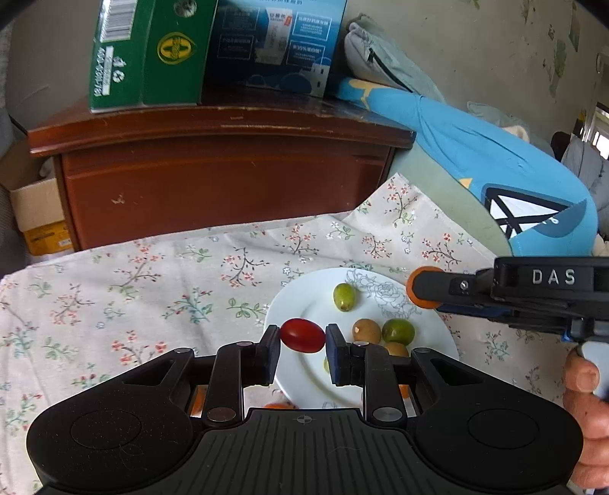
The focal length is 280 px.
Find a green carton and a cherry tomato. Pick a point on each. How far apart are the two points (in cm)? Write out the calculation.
Green carton: pixel (145, 57), depth ≈ 17.2 cm
Cherry tomato: pixel (303, 335), depth ≈ 14.2 cm
Gap across the image ≈ 26.1 cm
Depth gap = 17.2 - 14.2 = 3.0 cm
Straight-line distance = √(gap across the image² + depth gap²) = √(26.1² + 3.0²) = 26.3 cm
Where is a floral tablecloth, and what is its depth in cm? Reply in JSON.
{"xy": [152, 297], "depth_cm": 25.7}
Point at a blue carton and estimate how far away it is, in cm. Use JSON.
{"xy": [274, 42], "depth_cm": 39.8}
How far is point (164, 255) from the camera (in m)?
0.299
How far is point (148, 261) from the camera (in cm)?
28.8
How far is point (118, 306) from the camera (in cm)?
23.8
